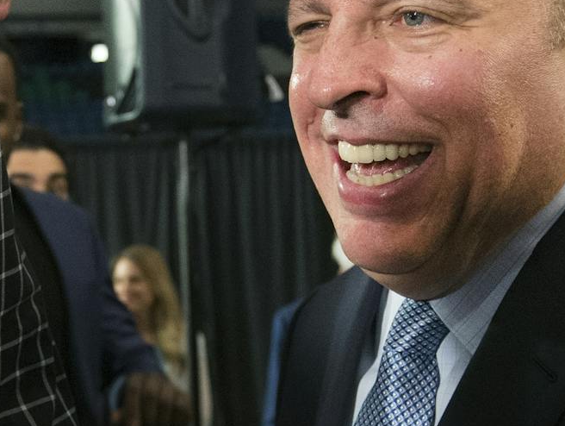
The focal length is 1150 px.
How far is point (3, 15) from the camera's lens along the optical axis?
120 centimetres

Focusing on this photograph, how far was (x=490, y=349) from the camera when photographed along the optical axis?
1.16 m

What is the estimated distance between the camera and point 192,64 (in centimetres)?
369

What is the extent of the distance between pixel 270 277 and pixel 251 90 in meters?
4.29

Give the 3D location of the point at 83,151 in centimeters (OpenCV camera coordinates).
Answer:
(-136, -42, 781)

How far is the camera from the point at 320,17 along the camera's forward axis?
116cm

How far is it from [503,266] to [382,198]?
17cm

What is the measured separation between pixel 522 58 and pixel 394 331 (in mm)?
345

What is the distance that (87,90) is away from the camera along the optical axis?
477 inches

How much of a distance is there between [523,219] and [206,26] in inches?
103

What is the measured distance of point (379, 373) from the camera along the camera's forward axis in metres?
1.30

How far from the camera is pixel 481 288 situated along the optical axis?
123cm

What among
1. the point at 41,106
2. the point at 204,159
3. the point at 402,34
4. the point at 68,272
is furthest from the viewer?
the point at 41,106

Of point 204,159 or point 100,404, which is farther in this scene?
point 204,159

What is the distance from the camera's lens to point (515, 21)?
3.64ft

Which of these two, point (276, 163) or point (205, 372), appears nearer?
point (205, 372)

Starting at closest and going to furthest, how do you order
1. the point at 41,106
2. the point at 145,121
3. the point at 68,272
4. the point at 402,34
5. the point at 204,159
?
the point at 402,34 < the point at 68,272 < the point at 145,121 < the point at 204,159 < the point at 41,106

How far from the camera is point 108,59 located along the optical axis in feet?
12.6

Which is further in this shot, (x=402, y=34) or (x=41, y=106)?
(x=41, y=106)

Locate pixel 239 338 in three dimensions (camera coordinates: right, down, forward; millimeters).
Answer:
(-296, 838, 7819)

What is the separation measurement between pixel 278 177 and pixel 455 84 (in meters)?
6.87

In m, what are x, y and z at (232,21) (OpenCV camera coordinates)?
(-0.17, -0.63, 3.80)

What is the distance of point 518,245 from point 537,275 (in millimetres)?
52
